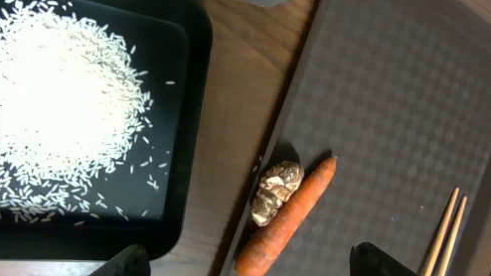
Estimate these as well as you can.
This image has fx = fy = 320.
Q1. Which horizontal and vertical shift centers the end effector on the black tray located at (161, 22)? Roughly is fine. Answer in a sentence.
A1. Depth aside, aligning with the black tray located at (161, 22) needs a move of 7 cm to the left and 5 cm up.

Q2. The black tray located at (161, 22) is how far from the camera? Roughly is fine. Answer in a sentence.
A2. The distance between the camera and the black tray located at (161, 22) comes out to 25 cm.

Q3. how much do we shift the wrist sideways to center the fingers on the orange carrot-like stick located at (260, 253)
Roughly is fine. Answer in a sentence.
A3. Compared with the fingertips, the orange carrot-like stick sits off to the side by 1 cm to the right.

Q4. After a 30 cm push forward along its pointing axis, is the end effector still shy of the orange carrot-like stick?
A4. no

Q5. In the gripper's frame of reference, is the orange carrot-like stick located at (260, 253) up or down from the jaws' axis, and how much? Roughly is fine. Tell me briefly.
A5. Move 13 cm down.

